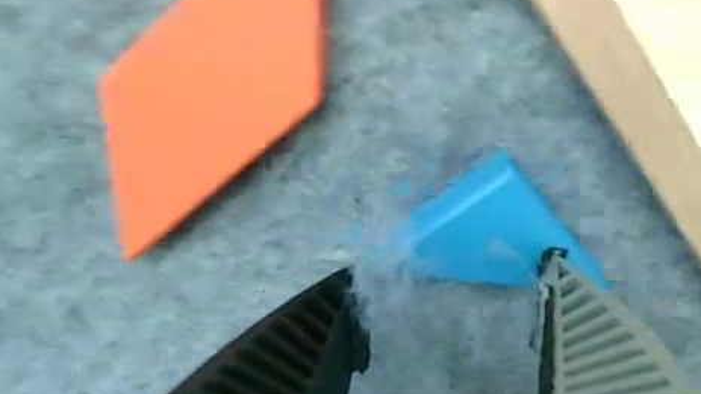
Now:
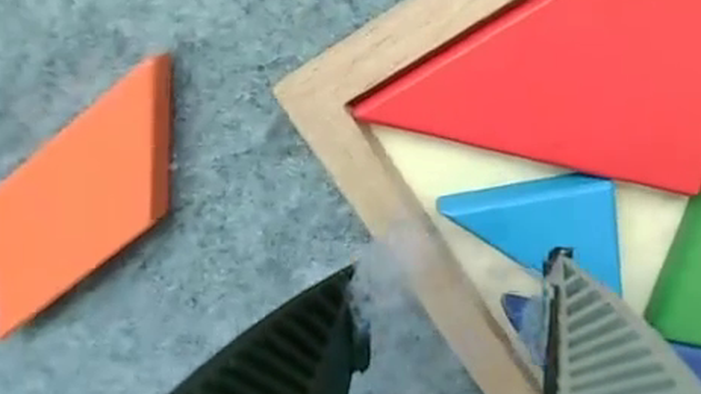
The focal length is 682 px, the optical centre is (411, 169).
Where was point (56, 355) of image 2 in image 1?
[191, 278]
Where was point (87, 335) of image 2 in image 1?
[226, 252]
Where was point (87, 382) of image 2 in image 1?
[226, 308]
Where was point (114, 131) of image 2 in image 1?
out of view
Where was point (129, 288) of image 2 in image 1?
[275, 192]
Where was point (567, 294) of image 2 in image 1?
on the gripper
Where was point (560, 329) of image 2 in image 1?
on the gripper
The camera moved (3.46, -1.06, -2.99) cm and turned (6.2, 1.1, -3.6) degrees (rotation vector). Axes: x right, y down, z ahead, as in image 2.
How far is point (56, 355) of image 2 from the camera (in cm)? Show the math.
Match in image 1: (191, 278)
Lens distortion: small
With the camera's turn undone = (191, 278) rotated by (-6.2, -1.1, 3.6) degrees = (162, 341)
Disparity in x = 162 - 56 = 106 px
Pixels from centre = 162 - 411 = -249 px
Depth = (focal length * move right - pixels from centre * move ahead) / disparity = (682 * 3.46 - (-249) * (-2.99)) / 106 = (2359.72 - 744.51) / 106 = 1615.21 / 106 = 15.2 cm
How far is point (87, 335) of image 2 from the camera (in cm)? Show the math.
Match in image 1: (226, 252)
Lens distortion: small
With the camera's turn undone = (226, 252) rotated by (-6.2, -1.1, 3.6) degrees = (201, 316)
Disparity in x = 201 - 87 = 114 px
Pixels from centre = 201 - 411 = -210 px
Depth = (focal length * move right - pixels from centre * move ahead) / disparity = (682 * 3.46 - (-210) * (-2.99)) / 114 = (2359.72 - 627.9) / 114 = 1731.82 / 114 = 15.2 cm
